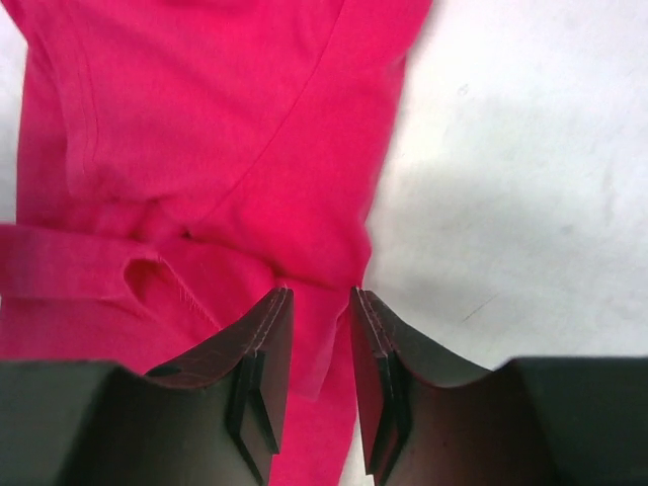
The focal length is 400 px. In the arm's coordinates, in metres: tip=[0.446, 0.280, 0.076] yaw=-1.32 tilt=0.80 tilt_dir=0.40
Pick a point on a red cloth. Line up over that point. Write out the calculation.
Red cloth: pixel (206, 137)
Spot straight below the gripper: (330, 271)
Offset right in the image ≈ -0.063 m
Offset up in the image ≈ 0.067 m
Image right, in the arm's axes = (cos(yaw), sin(yaw)) = (cos(-1.32), sin(-1.32)) = (0.248, -0.969)
Image up, in the arm's axes = (-sin(yaw), cos(yaw)) = (0.969, 0.248)
Move = offset right * image right + offset up * image up = -0.063 * (0.248, -0.969) + 0.067 * (0.969, 0.248) = (0.049, 0.078) m
Target = tip + move = (0.446, 0.280) + (0.049, 0.078) = (0.495, 0.358) m
Length of the move = sqrt(0.049^2 + 0.078^2) = 0.092 m
Lined up before the move (within 0.02 m)? 0.092 >= 0.02, so no
